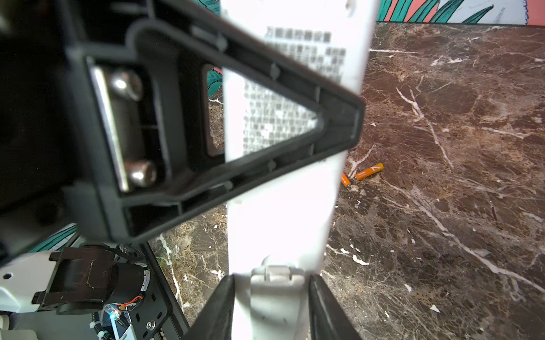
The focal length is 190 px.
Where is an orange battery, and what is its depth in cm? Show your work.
Position in the image: (379, 167)
Endpoints: (356, 178), (382, 165)
Size in pixels = √((382 − 356)² + (178 − 165)²) = 29 px
True size ≈ 4.4 cm
Distance = focal length × true size ÷ size in pixels = 190 × 4.4 ÷ 29 = 28.8 cm
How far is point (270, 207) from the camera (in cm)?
8.0
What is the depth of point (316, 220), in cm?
8.2
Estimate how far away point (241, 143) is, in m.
0.069
